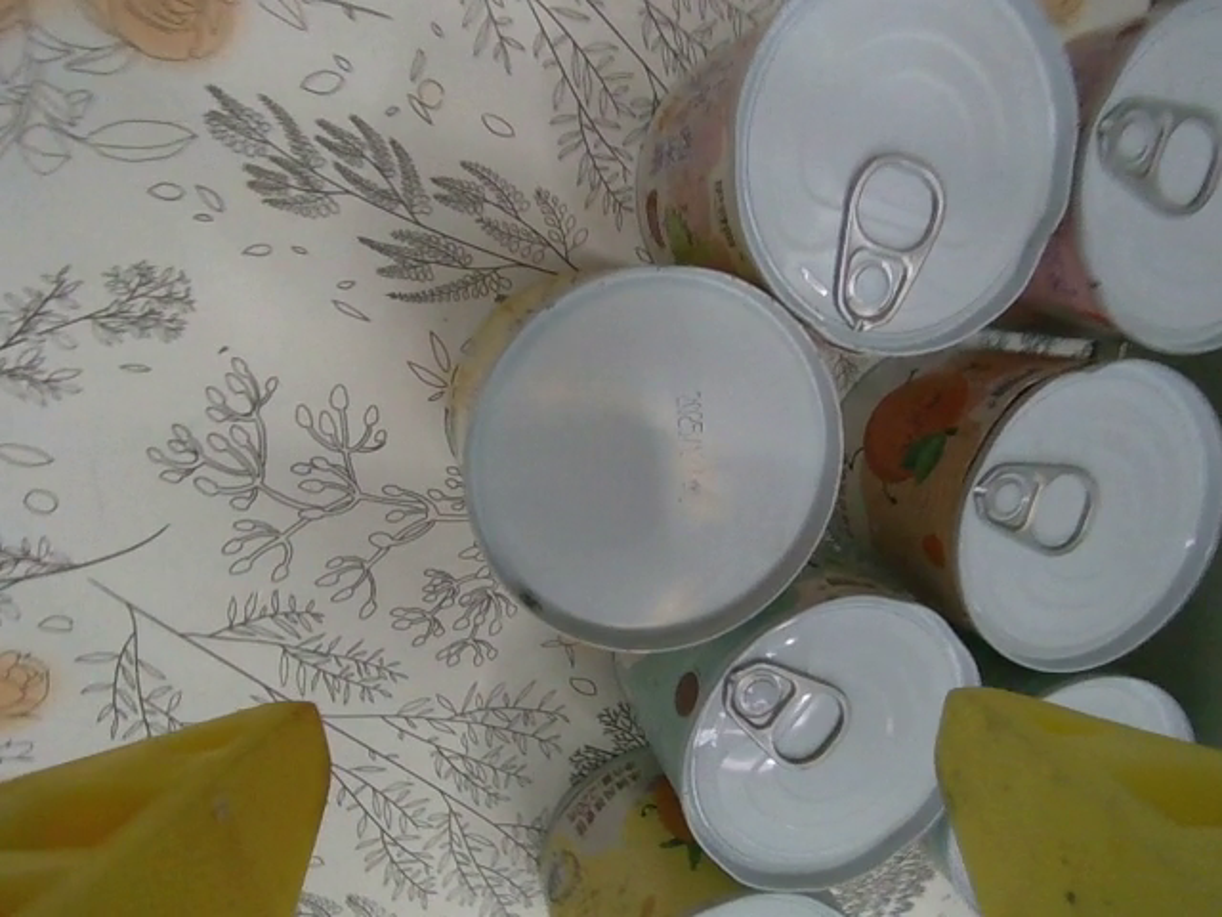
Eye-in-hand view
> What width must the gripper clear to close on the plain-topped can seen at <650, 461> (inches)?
2.9 in
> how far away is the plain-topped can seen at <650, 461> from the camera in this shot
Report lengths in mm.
140 mm
